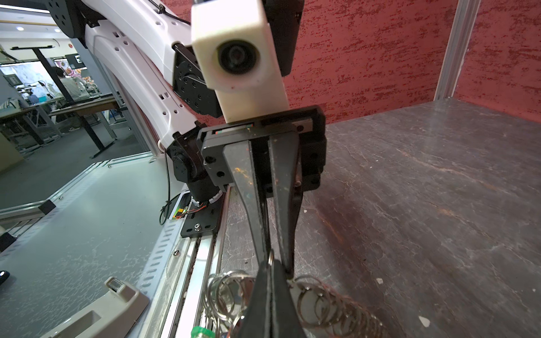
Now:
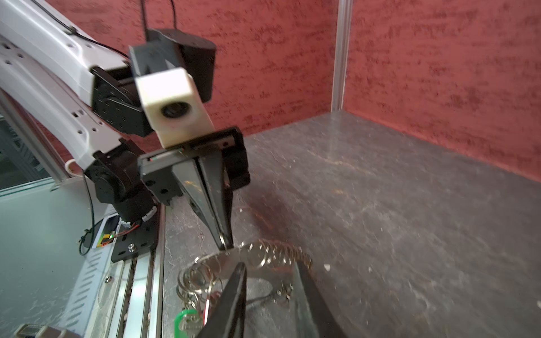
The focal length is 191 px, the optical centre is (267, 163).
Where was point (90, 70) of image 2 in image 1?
[172, 47]
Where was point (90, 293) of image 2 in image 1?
[162, 261]
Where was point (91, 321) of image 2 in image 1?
[159, 289]
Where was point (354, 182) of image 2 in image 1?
[474, 202]
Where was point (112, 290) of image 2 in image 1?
[178, 264]
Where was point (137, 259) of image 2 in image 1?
[201, 239]
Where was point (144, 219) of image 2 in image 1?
[210, 201]
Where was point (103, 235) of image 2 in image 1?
[178, 208]
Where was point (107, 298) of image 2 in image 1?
[173, 271]
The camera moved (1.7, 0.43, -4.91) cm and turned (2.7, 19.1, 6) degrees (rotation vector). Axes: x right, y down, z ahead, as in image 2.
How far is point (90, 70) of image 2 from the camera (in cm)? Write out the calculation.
Match in image 1: (172, 47)
Lens distortion: small, but non-square pixels can throw off triangulation
Depth by eye ≈ 22.6 cm
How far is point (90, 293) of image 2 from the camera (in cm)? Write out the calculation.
Match in image 1: (162, 261)
Lens distortion: small, but non-square pixels can throw off triangulation
Depth by eye ≈ 28.7 cm
